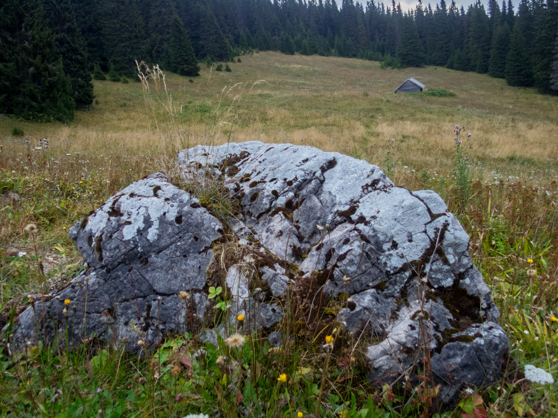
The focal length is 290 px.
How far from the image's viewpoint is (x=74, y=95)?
65.3 feet

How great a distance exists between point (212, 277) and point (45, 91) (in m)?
21.3

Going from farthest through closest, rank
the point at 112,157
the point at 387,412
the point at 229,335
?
the point at 112,157
the point at 229,335
the point at 387,412

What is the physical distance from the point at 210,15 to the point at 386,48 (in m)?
49.3

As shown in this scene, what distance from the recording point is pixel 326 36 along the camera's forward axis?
77.7 meters

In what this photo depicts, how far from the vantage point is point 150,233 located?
2278 mm

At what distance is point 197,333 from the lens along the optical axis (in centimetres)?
188

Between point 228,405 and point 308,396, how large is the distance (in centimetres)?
39

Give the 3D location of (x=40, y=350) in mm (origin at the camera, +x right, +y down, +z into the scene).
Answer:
(-1309, 777, 1653)

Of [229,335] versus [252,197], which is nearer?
[229,335]

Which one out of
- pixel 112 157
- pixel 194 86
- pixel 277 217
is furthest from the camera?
pixel 194 86

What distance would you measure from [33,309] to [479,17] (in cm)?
7543

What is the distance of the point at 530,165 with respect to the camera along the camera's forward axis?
10.3m

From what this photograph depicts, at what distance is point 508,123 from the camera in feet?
60.8

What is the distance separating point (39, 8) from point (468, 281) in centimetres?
2421

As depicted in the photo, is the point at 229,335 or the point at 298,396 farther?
the point at 229,335

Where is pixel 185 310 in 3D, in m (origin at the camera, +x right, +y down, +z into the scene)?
(-0.62, 0.68, 1.99)

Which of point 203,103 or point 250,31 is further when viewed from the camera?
point 250,31

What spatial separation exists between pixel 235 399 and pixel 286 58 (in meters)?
61.8

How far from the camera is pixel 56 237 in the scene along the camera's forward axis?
3.31m

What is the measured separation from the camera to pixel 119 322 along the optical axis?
1997 mm

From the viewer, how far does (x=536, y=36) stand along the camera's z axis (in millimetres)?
38320

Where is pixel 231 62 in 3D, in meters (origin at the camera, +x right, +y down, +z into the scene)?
(-7.21, -22.56, 45.33)
